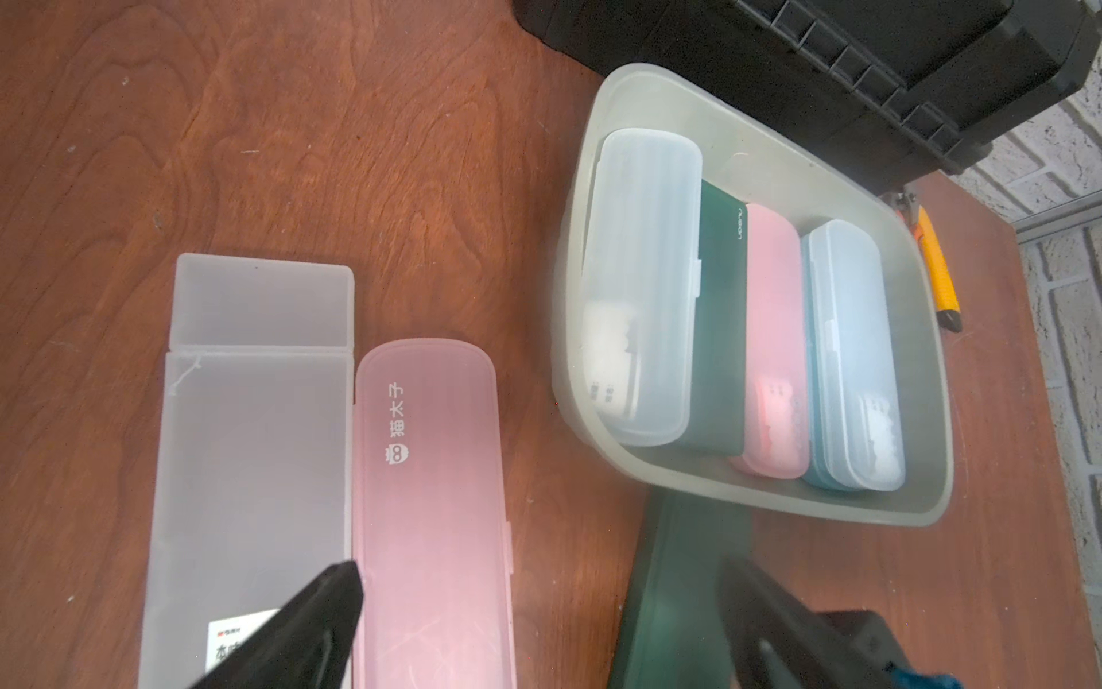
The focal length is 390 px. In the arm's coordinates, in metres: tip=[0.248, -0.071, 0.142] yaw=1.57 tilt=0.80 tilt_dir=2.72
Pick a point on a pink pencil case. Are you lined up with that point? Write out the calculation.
Pink pencil case: at (430, 527)
Where the gripper would land if lowered straight down: (455, 514)
Offset right in the image ≈ -0.012 m
Offset up in the image ≈ -0.006 m
Image right, in the arm's axes = (cos(yaw), sin(yaw)) = (cos(1.57), sin(1.57)) = (0.001, 1.000)
Image up, in the arm's axes = (-sin(yaw), cos(yaw)) = (-1.000, 0.001)
Move = offset right · image right + offset up · image up = -0.012 · (0.001, 1.000) + (-0.006) · (-1.000, 0.001) = (0.006, -0.012) m
New position = tip + move = (0.248, -0.071) + (0.006, -0.012) = (0.254, -0.083) m
Length of the move = √(0.006² + (-0.012)²) = 0.013 m
Lined up (within 0.02 m)? 0.013 < 0.02, so yes
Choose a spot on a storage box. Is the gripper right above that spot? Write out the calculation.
Storage box: at (755, 163)
Where the gripper would land if lowered straight down: (455, 514)
Offset right in the image ≈ 0.227 m
Offset up in the image ≈ 0.246 m
Image right, in the arm's axes = (cos(yaw), sin(yaw)) = (cos(1.57), sin(1.57)) = (0.001, 1.000)
Image up, in the arm's axes = (-sin(yaw), cos(yaw)) = (-1.000, 0.001)
Move = offset right · image right + offset up · image up = 0.227 · (0.001, 1.000) + 0.246 · (-1.000, 0.001) = (-0.246, 0.227) m
New position = tip + move = (0.248, -0.071) + (-0.246, 0.227) = (0.002, 0.156) m
Length of the move = √((-0.246)² + 0.227²) = 0.335 m
Lined up (within 0.02 m)? 0.335 ≥ 0.02, so no
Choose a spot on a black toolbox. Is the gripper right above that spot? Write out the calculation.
Black toolbox: at (893, 84)
Where the gripper would land if lowered straight down: (455, 514)
Offset right in the image ≈ 0.285 m
Offset up in the image ≈ 0.274 m
Image right, in the arm's axes = (cos(yaw), sin(yaw)) = (cos(1.57), sin(1.57)) = (0.001, 1.000)
Image up, in the arm's axes = (-sin(yaw), cos(yaw)) = (-1.000, 0.001)
Move = offset right · image right + offset up · image up = 0.285 · (0.001, 1.000) + 0.274 · (-1.000, 0.001) = (-0.274, 0.285) m
New position = tip + move = (0.248, -0.071) + (-0.274, 0.285) = (-0.026, 0.214) m
Length of the move = √((-0.274)² + 0.285²) = 0.395 m
Lined up (within 0.02 m)? 0.395 ≥ 0.02, so no
